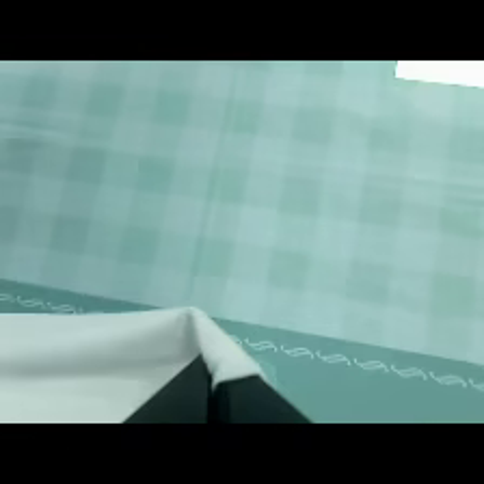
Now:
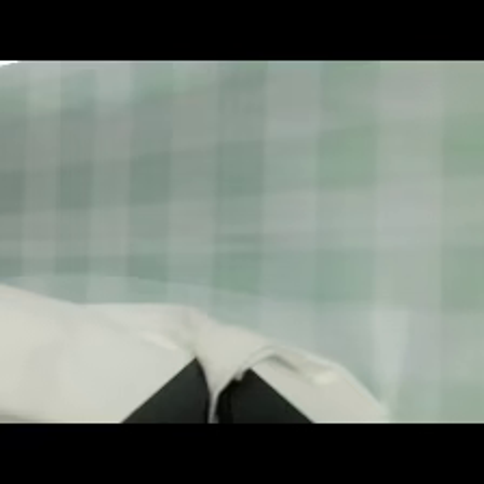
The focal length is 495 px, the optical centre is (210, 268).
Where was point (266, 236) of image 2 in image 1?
[251, 163]
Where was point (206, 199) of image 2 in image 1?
[212, 132]
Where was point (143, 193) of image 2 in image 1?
[163, 119]
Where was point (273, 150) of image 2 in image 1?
[264, 110]
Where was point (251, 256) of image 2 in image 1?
[238, 174]
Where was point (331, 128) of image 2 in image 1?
[304, 106]
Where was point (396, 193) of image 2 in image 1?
[336, 151]
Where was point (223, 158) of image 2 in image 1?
[229, 109]
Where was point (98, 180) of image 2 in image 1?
[126, 103]
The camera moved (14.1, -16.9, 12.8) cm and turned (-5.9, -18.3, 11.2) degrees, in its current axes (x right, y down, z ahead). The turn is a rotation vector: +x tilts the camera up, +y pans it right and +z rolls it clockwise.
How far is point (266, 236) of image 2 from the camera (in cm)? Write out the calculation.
In image 1: (251, 163)
Lens distortion: small
With the camera's turn undone = (251, 163) rotated by (5.9, 18.3, -11.2) degrees = (393, 75)
Parallax in y = 75 - 236 = -161 px
Pixels from centre = 75 - 268 = -193 px
Depth = (focal length * move down - pixels from centre * move ahead) / parallax = (495 * (-16.9) - (-193) * 12.8) / (-161) = (-8365.5 - (-2470.4)) / (-161) = -5895.1 / (-161) = 36.6 cm
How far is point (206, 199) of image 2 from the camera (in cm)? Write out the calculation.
In image 1: (212, 132)
Lens distortion: small
With the camera's turn undone = (212, 132) rotated by (5.9, 18.3, -11.2) degrees = (343, 54)
Parallax in y = 54 - 199 = -145 px
Pixels from centre = 54 - 268 = -214 px
Depth = (focal length * move down - pixels from centre * move ahead) / parallax = (495 * (-16.9) - (-214) * 12.8) / (-145) = (-8365.5 - (-2739.2)) / (-145) = -5626.3 / (-145) = 38.8 cm
